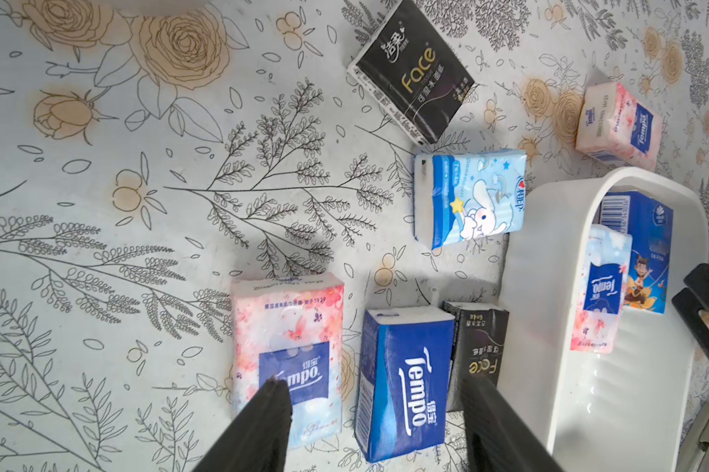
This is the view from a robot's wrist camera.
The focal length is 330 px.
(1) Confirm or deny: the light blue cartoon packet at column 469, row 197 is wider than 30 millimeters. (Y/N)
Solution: Y
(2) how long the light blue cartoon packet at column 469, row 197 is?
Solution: About 7.3 centimeters.
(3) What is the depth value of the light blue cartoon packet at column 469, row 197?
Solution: That's 19.6 centimeters.
